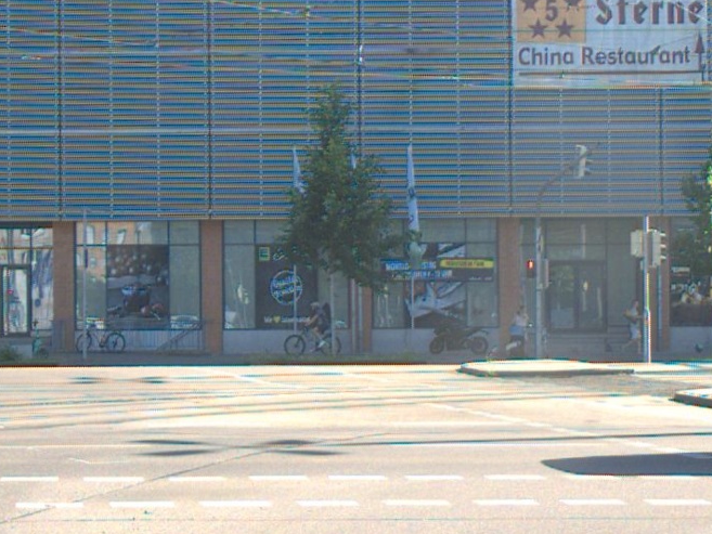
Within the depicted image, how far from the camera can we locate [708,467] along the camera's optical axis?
16.0 metres

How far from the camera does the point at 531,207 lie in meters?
62.7

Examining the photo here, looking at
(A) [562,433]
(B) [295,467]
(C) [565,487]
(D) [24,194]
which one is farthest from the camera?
(D) [24,194]

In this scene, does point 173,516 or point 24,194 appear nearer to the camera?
point 173,516

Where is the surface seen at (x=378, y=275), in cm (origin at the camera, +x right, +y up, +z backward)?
(71, -25, -5507)

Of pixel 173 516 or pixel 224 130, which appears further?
pixel 224 130

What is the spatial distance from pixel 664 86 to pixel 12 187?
928 inches

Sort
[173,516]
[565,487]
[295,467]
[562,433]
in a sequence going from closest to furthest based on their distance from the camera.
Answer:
[173,516], [565,487], [295,467], [562,433]

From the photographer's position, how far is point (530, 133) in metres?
62.7

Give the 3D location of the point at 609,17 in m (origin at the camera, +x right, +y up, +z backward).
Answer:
(9.02, 8.45, -62.80)

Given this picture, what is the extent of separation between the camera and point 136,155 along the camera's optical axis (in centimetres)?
6253

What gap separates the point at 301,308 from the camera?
2484 inches

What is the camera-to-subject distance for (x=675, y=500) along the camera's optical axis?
44.6ft

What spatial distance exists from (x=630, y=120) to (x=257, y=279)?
14.4 metres

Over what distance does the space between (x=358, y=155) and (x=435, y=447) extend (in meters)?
36.8

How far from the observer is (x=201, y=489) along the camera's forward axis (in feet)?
45.9

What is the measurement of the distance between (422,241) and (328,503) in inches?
1660

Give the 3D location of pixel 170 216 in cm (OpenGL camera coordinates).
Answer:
(-664, 175, -6257)

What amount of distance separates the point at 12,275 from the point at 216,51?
1122 centimetres

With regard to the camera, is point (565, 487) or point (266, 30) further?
point (266, 30)

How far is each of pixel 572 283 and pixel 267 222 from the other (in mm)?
11658

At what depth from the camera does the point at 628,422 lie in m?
21.2

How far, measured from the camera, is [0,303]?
213ft
